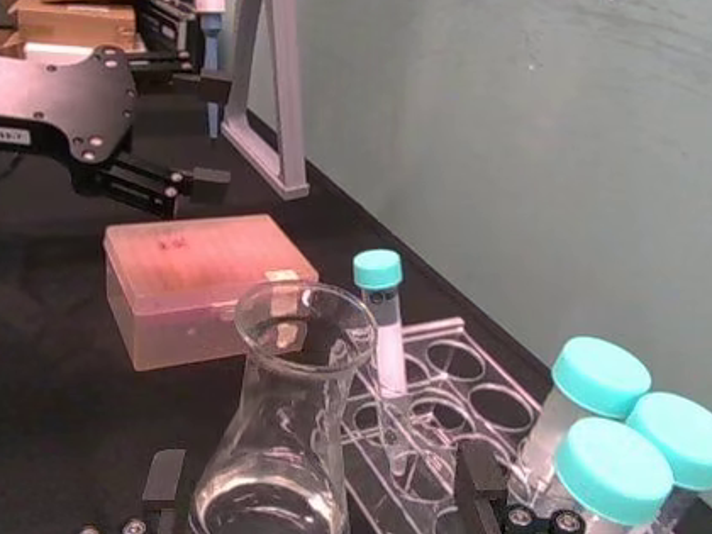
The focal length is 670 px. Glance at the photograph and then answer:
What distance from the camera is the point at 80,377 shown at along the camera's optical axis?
0.369 meters

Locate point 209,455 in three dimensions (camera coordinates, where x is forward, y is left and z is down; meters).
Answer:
(0.345, 0.076, 0.098)

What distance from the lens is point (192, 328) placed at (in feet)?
1.262

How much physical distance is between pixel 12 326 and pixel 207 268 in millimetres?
124

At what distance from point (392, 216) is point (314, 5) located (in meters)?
0.473

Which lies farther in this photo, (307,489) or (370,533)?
(370,533)

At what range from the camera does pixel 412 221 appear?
117.4 centimetres

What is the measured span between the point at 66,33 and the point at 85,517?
5.268ft

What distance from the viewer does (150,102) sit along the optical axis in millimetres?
751

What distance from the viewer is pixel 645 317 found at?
82.7 centimetres

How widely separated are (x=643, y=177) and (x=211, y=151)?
1.627 ft

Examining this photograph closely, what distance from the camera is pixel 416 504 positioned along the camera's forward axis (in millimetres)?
316

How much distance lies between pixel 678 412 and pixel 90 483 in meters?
0.256

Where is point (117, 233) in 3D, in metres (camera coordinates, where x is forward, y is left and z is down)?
(0.406, 0.149, -0.021)

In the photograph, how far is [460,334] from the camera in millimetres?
370

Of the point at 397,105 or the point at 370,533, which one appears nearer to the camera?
the point at 370,533

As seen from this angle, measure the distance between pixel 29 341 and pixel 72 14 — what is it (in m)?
1.474

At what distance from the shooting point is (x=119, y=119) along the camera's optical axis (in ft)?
1.042

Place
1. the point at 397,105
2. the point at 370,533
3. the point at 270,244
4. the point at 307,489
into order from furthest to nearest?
the point at 397,105 → the point at 270,244 → the point at 370,533 → the point at 307,489

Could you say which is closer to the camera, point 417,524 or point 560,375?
point 560,375

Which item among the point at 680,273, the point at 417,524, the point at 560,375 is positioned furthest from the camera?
the point at 680,273

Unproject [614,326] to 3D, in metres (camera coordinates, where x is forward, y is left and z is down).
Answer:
(0.865, -0.319, 0.073)

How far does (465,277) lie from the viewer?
3.549ft
